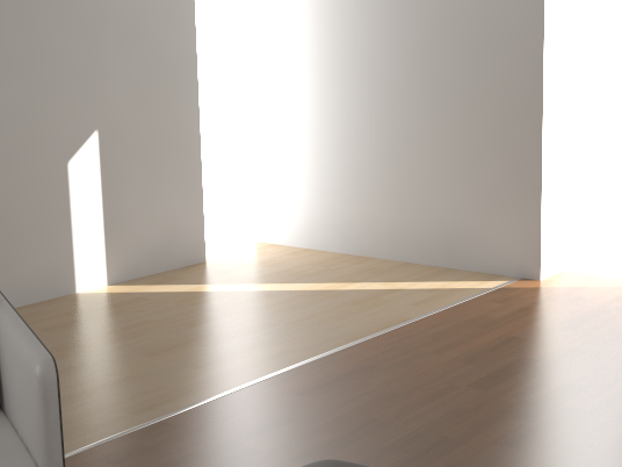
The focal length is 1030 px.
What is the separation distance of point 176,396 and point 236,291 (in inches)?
72.0

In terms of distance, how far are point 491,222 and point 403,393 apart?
2.29m

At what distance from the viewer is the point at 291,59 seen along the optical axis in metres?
7.05

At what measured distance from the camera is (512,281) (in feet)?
19.9

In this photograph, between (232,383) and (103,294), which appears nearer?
(232,383)

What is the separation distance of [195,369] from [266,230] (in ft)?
9.66

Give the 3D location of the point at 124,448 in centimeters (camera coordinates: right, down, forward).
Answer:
(-66, 77, 370)

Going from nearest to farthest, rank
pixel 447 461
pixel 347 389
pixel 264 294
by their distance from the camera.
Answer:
pixel 447 461 → pixel 347 389 → pixel 264 294

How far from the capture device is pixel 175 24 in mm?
6469

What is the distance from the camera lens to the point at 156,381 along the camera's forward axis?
174 inches

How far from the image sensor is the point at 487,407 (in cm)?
399

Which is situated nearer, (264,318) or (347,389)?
(347,389)

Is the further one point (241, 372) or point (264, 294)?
point (264, 294)

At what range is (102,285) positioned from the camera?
6224 mm

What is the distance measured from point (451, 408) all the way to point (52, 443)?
1.87 meters

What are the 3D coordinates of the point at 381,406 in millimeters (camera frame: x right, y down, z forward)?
(277, 678, 4043)

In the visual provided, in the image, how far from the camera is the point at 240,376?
4.46 m

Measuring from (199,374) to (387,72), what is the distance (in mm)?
2801

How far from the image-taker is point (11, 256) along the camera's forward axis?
225 inches

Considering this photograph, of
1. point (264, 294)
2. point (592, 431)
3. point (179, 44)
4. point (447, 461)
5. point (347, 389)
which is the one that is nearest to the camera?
point (447, 461)

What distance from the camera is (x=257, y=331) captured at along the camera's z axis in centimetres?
515

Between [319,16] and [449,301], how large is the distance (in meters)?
2.28

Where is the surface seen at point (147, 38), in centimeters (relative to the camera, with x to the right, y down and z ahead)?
(-99, -118, 631)
